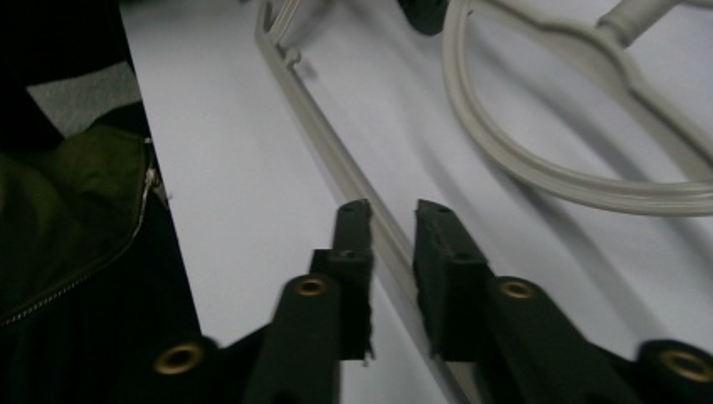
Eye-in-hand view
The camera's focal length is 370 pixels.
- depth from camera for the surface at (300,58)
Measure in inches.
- 9 in
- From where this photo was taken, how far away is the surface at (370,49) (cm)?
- 22 cm
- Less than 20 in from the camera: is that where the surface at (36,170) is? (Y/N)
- Y
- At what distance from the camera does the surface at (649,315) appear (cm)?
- 12 cm
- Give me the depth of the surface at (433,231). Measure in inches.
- 3 in
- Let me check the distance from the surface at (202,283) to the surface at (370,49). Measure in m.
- 0.16 m
